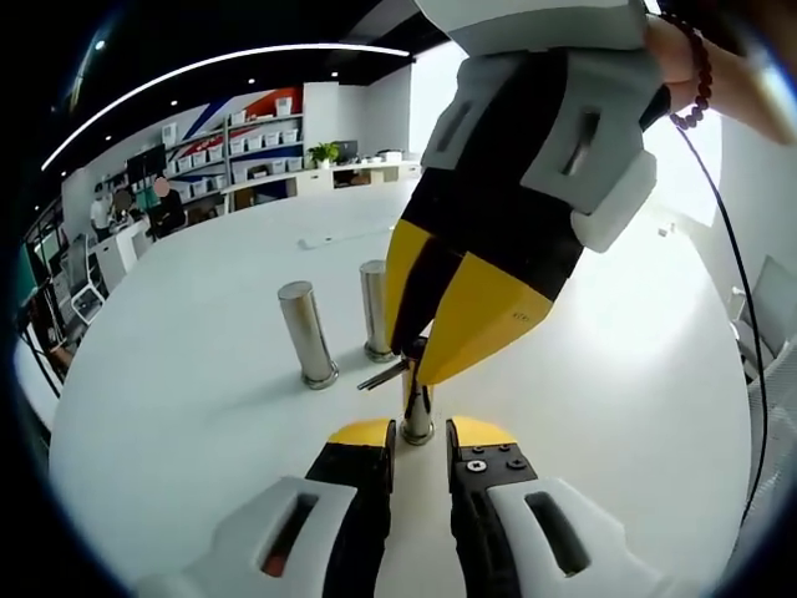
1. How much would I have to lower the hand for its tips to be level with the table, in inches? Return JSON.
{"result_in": 0.7}
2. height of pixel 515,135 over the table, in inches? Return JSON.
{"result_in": 5.4}
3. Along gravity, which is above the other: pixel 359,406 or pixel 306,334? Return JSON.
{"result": "pixel 306,334"}
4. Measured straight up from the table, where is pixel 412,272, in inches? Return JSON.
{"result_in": 3.5}
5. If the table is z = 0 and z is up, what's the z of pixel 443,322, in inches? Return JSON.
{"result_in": 3.2}
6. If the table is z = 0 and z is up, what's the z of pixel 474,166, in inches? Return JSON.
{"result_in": 4.9}
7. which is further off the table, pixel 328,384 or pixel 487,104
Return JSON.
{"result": "pixel 487,104"}
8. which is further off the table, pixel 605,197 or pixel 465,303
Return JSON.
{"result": "pixel 605,197"}
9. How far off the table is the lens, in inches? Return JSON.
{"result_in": 5.0}
